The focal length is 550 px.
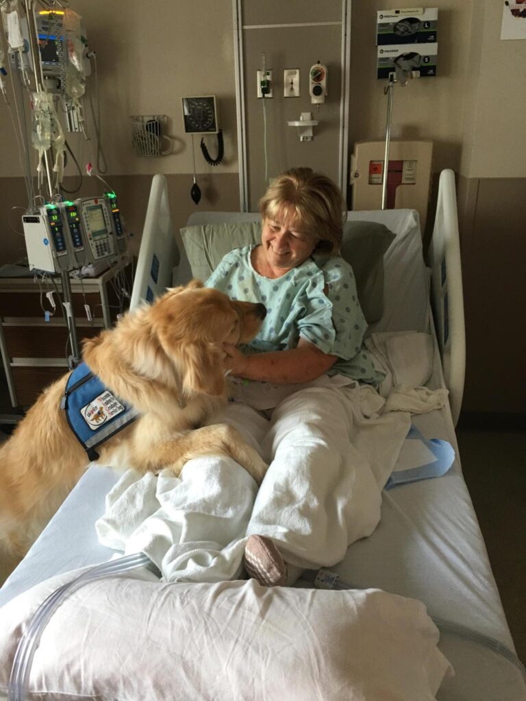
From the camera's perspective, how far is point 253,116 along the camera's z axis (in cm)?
265

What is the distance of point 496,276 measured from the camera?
2.64m

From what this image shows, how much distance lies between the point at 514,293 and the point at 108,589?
2358 millimetres

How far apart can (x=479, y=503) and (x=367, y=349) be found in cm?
90

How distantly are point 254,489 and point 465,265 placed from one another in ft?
6.02

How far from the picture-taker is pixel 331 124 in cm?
263

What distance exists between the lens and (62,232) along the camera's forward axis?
236 centimetres

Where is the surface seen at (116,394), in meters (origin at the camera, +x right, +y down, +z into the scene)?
(-0.40, 0.12, 1.50)

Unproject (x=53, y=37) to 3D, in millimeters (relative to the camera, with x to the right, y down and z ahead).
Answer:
(-880, -1311, 2299)

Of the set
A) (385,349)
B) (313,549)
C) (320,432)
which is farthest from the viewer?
(385,349)

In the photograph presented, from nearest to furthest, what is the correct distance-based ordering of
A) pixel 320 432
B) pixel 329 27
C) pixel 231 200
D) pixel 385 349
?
pixel 320 432 < pixel 385 349 < pixel 329 27 < pixel 231 200

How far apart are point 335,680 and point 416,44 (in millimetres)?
2622

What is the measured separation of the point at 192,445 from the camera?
149 cm

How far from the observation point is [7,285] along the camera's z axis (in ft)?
8.87

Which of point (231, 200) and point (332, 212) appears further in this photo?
point (231, 200)

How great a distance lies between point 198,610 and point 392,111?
2.49 meters

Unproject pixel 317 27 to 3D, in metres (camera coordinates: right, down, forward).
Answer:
(0.24, -1.45, 2.46)

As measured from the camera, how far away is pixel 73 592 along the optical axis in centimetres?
94

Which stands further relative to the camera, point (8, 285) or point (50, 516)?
point (8, 285)

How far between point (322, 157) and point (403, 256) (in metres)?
0.74

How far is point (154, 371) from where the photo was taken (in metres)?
1.43

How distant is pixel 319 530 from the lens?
1145 millimetres

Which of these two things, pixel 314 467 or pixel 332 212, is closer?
pixel 314 467
